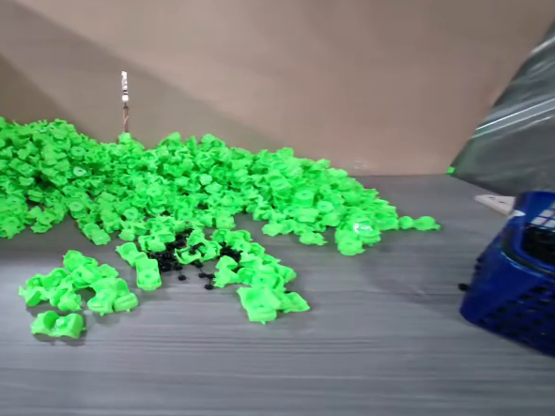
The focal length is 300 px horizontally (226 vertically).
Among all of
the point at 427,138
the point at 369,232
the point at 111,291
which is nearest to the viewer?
the point at 111,291

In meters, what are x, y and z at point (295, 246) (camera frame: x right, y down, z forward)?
(0.024, 0.085, 0.571)

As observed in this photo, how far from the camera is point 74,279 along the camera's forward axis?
326mm

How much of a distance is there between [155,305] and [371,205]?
0.51 meters

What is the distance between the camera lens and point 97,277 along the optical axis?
0.33 meters

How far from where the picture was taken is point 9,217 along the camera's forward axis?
395 millimetres

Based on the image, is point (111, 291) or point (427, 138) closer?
point (111, 291)

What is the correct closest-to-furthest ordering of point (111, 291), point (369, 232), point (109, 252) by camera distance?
point (111, 291), point (109, 252), point (369, 232)

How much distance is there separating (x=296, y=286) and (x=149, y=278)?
20.5cm

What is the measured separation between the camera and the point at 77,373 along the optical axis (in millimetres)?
239

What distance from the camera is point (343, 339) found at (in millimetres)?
400

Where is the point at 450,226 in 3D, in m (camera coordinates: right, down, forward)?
(0.285, 0.047, 0.766)

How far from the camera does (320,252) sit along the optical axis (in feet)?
1.87

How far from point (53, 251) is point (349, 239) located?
48.8cm

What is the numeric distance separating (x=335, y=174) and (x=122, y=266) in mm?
487

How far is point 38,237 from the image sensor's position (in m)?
0.41

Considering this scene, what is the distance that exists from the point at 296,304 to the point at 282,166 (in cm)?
33.9

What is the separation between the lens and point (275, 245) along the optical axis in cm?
56.1

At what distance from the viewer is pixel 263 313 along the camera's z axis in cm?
39.2

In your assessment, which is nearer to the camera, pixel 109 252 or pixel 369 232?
pixel 109 252

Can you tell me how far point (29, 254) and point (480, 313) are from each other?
60.1cm

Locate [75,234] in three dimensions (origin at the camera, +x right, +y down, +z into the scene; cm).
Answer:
(-32.9, 6.4, 43.6)
